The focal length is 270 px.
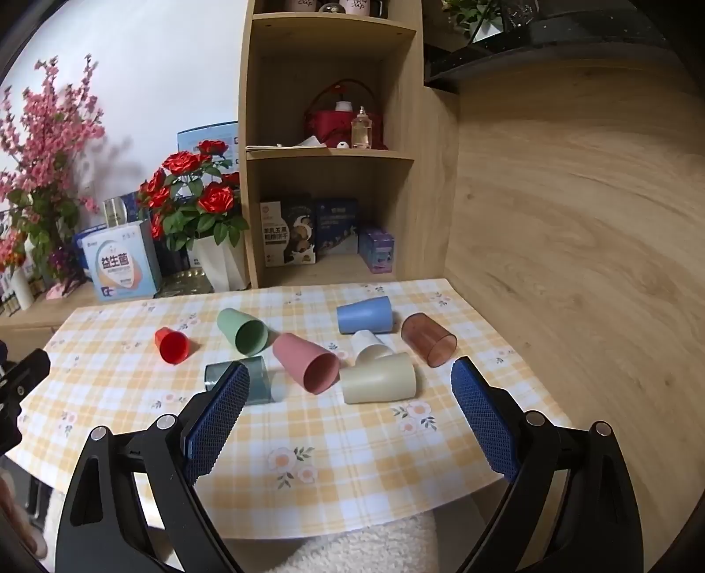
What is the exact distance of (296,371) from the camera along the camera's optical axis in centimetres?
38.5

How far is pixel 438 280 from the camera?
2.541 ft

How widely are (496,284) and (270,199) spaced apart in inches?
28.05

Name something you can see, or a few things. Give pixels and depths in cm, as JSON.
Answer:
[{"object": "cream cup", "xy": [379, 379], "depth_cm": 36.9}, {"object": "pink cup", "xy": [306, 362], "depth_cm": 37.9}, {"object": "wood panel wall", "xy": [573, 221], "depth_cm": 32.0}]

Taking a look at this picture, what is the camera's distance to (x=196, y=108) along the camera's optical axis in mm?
707

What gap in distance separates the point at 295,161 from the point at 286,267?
38.0cm

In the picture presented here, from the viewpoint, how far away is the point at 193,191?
1.596 feet

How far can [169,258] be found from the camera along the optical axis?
81.0 cm

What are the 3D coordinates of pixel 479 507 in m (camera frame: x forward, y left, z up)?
(0.238, -0.169, -0.276)

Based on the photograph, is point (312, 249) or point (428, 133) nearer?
point (428, 133)

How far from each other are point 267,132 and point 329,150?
39.4cm

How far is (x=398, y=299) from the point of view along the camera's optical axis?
0.681 meters

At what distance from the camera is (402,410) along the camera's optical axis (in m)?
0.381

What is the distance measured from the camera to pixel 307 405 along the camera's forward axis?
1.271 ft

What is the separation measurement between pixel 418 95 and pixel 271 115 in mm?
506

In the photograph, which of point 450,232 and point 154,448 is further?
point 450,232

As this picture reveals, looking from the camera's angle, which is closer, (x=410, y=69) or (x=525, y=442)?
(x=525, y=442)

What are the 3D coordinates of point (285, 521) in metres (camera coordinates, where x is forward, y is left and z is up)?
(0.223, 0.071, -0.260)
